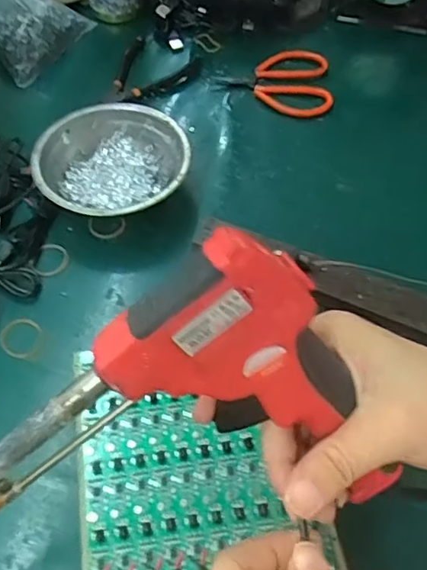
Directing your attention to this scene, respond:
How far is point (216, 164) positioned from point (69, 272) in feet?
0.538

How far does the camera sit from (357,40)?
0.591m

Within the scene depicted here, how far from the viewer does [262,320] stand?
23.2cm

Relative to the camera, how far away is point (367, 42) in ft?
1.941

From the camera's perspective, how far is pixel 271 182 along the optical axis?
0.479 m

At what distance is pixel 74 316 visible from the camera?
0.407m

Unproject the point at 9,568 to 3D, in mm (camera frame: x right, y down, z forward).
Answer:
(-114, 157, 319)

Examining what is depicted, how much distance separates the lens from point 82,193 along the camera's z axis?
454mm

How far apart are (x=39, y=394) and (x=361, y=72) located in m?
0.460

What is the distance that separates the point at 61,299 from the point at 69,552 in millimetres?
168

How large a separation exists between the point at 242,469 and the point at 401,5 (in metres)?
0.483

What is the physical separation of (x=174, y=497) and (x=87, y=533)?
5.4 centimetres

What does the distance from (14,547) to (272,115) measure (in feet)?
1.326

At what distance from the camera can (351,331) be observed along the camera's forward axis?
0.897 ft

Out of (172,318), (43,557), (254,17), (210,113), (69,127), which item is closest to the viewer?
(172,318)

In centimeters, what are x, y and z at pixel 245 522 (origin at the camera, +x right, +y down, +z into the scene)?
(1.7, 13.5, 33.8)

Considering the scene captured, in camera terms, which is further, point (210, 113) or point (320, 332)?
point (210, 113)

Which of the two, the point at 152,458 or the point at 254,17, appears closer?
the point at 152,458

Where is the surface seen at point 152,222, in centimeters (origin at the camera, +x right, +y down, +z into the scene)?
(-5.1, -5.3, 46.0)

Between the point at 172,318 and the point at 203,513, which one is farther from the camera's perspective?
the point at 203,513

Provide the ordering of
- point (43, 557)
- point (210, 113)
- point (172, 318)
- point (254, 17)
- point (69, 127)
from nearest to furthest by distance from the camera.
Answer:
point (172, 318) < point (43, 557) < point (69, 127) < point (210, 113) < point (254, 17)

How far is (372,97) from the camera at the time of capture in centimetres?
58.9

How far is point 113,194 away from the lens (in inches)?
17.82
